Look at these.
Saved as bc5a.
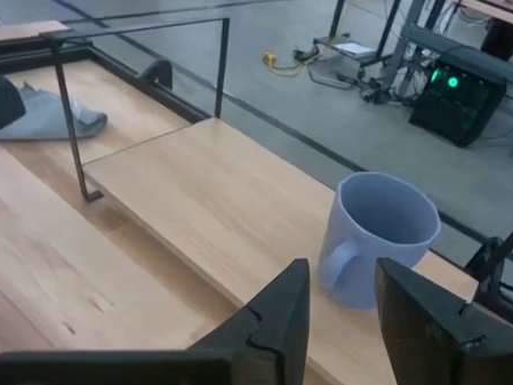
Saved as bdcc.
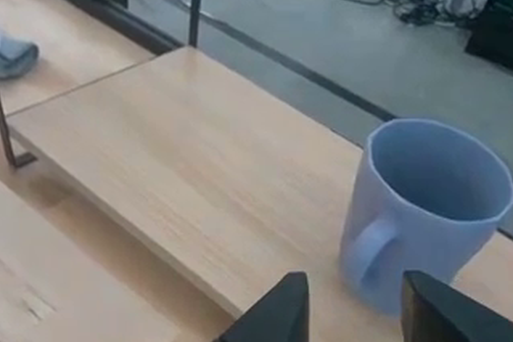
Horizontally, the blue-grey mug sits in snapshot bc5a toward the right.
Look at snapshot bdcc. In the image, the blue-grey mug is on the right.
